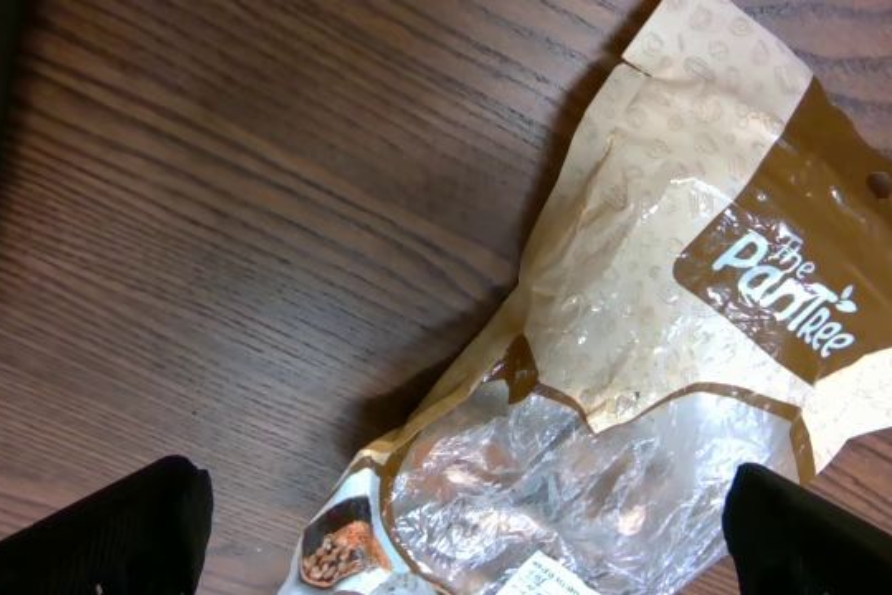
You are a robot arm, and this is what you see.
lateral correction for the PanTree bag located at column 737, row 323 ... right
fingers-to-PanTree bag located at column 737, row 323 vertical offset, tool frame ... 2 mm up
the PanTree bag located at column 737, row 323 along-axis distance ahead of gripper ... 58 mm
